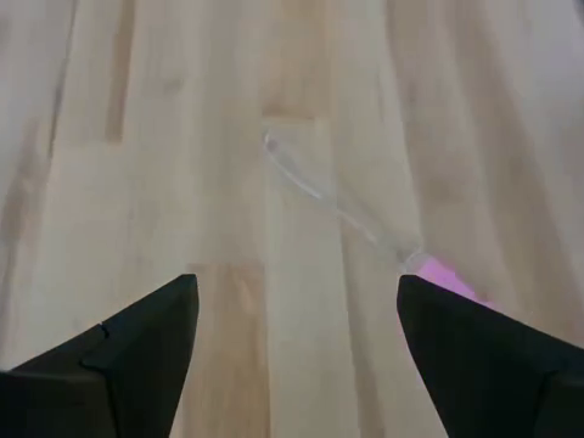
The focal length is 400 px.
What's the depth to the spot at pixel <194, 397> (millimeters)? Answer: 196
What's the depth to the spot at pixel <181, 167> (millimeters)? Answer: 242
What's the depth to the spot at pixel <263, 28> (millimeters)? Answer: 285
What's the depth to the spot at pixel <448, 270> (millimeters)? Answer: 228
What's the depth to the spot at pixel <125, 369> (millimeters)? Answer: 61
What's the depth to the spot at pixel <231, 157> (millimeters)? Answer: 247
